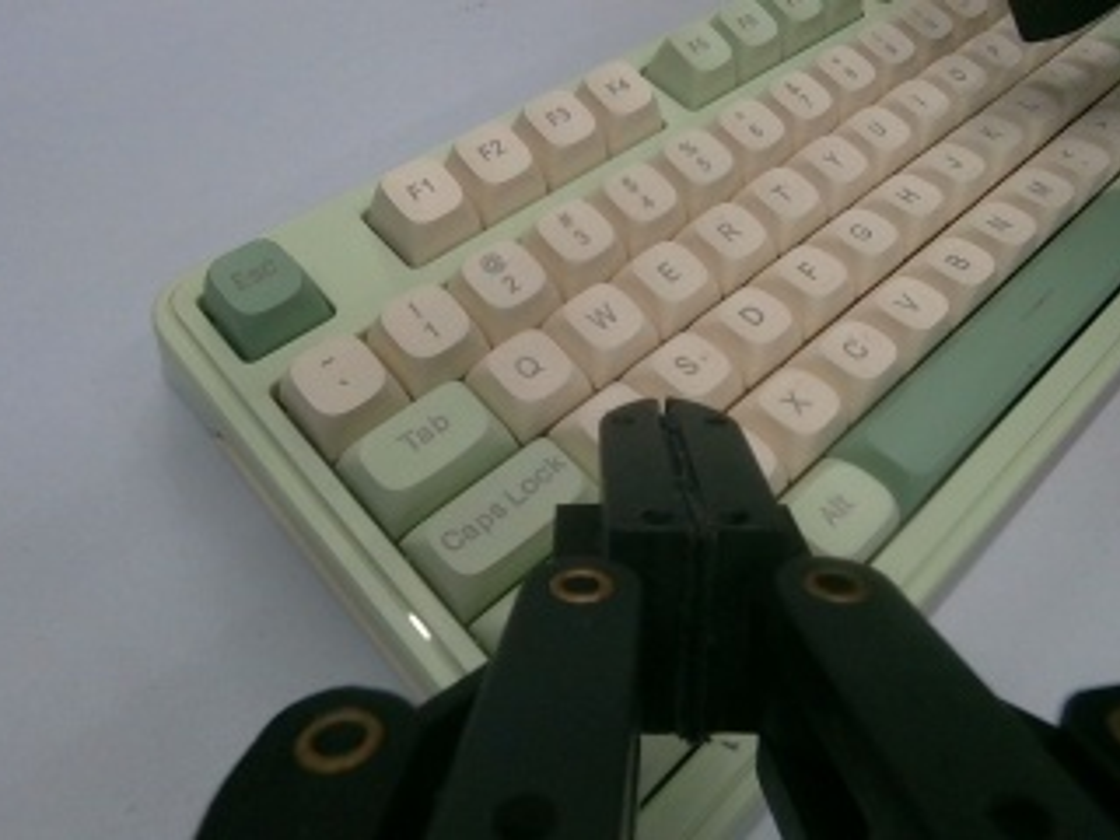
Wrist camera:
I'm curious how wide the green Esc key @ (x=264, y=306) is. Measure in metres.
0.019 m
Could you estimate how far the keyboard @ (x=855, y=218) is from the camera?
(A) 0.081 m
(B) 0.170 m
B
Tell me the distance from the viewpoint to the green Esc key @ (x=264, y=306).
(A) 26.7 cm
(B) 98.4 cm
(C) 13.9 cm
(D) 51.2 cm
C
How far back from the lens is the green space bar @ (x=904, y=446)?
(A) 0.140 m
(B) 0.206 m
A
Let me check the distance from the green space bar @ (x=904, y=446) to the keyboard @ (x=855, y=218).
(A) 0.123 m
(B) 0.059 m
B
